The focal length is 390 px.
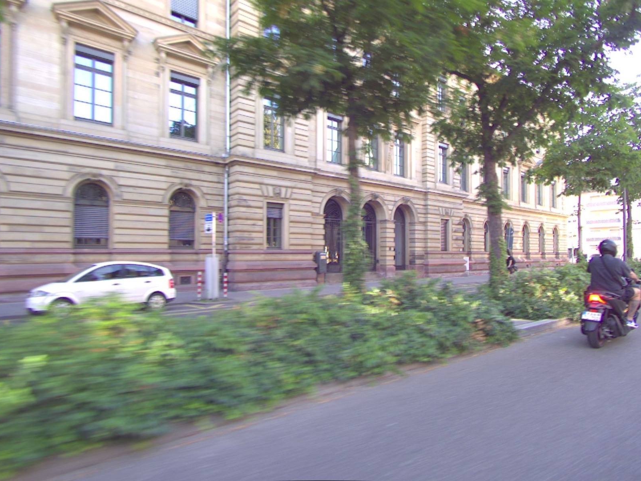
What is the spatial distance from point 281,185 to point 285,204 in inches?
36.4

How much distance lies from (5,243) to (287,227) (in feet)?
35.2

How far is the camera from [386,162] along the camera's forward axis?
2407 cm

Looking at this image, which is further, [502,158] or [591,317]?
[502,158]

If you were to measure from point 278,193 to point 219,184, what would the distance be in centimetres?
276

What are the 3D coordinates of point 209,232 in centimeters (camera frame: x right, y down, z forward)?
(-496, -36, 1778)

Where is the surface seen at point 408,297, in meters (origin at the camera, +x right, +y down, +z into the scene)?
(1.63, 1.00, 7.25)

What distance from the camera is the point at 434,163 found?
27.0 meters

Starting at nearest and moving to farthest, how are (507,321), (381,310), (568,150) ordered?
(381,310), (507,321), (568,150)

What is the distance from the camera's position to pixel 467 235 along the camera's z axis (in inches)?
1231

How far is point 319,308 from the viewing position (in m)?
5.39

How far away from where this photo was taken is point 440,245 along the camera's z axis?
27815mm

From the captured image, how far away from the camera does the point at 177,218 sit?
17330 mm

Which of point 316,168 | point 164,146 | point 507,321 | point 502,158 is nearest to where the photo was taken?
point 507,321

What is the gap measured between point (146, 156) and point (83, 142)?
2.25m

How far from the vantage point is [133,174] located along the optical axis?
15.8 m

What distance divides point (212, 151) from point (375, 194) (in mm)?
9773

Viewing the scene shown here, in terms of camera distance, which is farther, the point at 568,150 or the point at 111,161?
the point at 111,161

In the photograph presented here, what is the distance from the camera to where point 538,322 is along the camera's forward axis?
7621 mm

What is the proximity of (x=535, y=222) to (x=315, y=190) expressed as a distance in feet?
92.3

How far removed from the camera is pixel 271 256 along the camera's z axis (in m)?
18.7

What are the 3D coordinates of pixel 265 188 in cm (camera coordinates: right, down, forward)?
(-256, -236, 1857)

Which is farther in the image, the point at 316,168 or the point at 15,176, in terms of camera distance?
the point at 316,168
